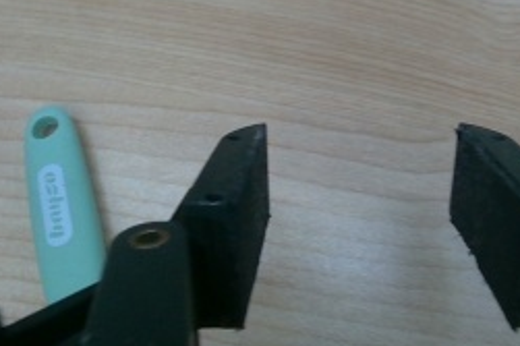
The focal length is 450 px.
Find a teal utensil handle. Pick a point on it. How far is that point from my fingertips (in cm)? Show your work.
Where the fingertips would meet: at (359, 164), depth ≈ 11.2 cm
Teal utensil handle: at (65, 216), depth ≈ 12.3 cm
Forward = object depth − fingertip depth = 12.3 − 11.2 = 1.1 cm
Right of the fingertips ≈ -8.0 cm
Down from the fingertips ≈ 1.5 cm
Total distance = √(forward² + right² + down²) = √(1.1² + (-8.0)² + 1.5²) = 8.2 cm
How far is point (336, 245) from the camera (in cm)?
12.6
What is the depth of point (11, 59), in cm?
15.4
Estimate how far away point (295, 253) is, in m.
0.12
